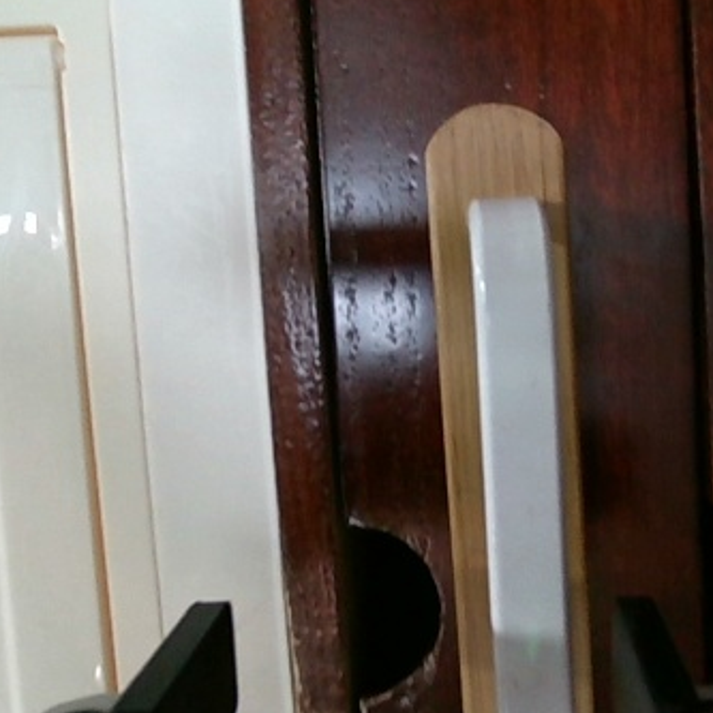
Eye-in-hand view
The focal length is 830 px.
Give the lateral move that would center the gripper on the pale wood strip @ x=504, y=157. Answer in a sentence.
The sideways correction needed to align the end effector with the pale wood strip @ x=504, y=157 is 1.8 centimetres to the right.

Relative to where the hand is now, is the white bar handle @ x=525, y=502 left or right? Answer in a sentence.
The white bar handle @ x=525, y=502 lies to the gripper's right.

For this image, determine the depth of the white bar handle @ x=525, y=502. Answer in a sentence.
The estimated depth of the white bar handle @ x=525, y=502 from the camera is 14.8 centimetres.

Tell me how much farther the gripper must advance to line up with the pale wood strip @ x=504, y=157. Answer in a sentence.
The remaining forward travel before the fingers are even with the pale wood strip @ x=504, y=157 is 2.1 centimetres.

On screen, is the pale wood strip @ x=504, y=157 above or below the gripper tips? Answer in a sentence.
In the image, the pale wood strip @ x=504, y=157 is above the gripper tips.

